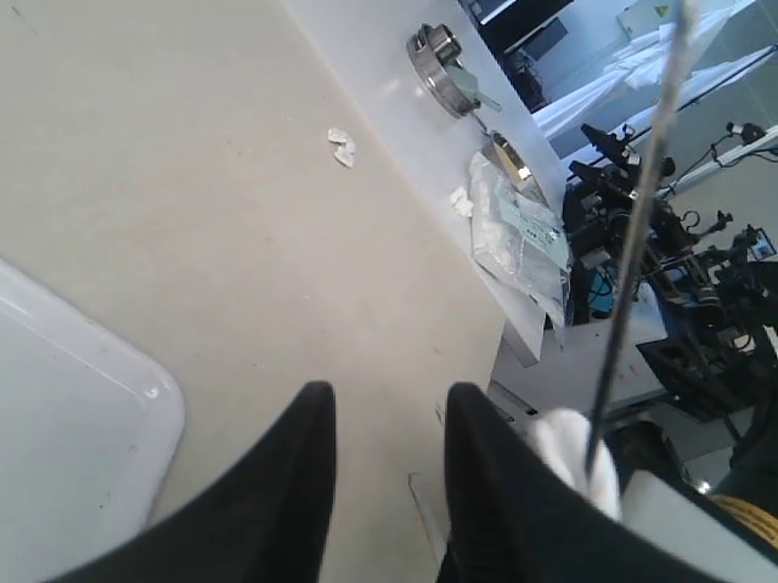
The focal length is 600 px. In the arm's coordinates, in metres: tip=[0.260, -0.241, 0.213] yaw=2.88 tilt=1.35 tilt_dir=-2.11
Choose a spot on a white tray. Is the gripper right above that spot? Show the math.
White tray: pixel (90, 409)
Spot straight below the gripper: below the picture
Gap right in the picture: about 0.024 m
Gap up in the picture: about 0.121 m
Picture right, in the arm's axes = (cos(yaw), sin(yaw)) = (cos(2.88), sin(2.88)) = (-0.966, 0.259)
Picture up, in the arm's axes = (-sin(yaw), cos(yaw)) = (-0.259, -0.966)
Move = gap right * picture right + gap up * picture up = 0.024 * (-0.966, 0.259) + 0.121 * (-0.259, -0.966) = (-0.055, -0.111) m
New position = tip + move = (0.260, -0.241) + (-0.055, -0.111) = (0.205, -0.352) m
Distance to move = sqrt((-0.055)^2 + (-0.111)^2) = 0.124 m
Lined up (within 0.02 m)? 0.124 >= 0.02, so no
